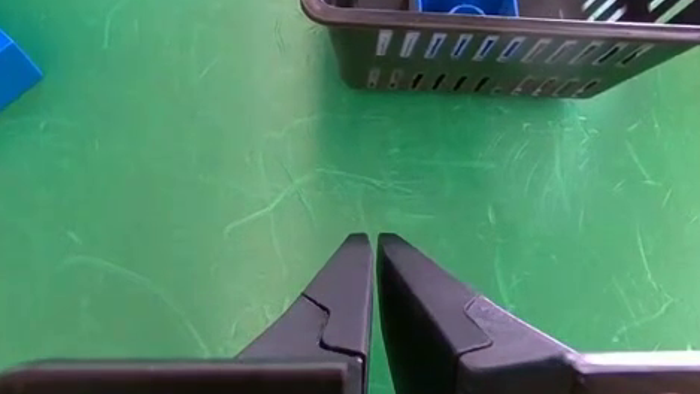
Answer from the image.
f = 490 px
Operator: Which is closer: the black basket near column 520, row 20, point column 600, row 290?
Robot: the black basket near column 520, row 20
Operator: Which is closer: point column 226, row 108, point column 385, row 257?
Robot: point column 385, row 257
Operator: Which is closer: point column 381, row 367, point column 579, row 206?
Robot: point column 381, row 367
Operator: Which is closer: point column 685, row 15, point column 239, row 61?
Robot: point column 685, row 15
